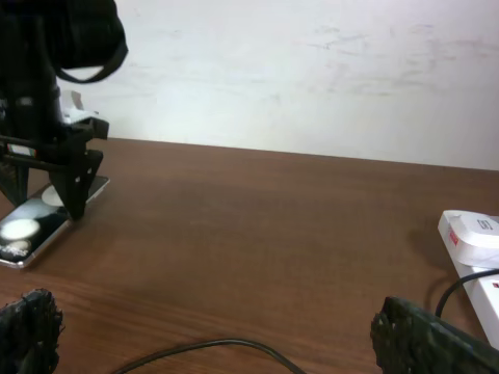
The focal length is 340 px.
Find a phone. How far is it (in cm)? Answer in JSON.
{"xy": [14, 240], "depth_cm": 35.5}
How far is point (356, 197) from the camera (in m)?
0.48
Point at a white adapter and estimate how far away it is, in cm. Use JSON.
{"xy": [488, 244], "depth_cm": 30.2}
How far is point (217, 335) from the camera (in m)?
0.28
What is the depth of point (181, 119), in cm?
64.5
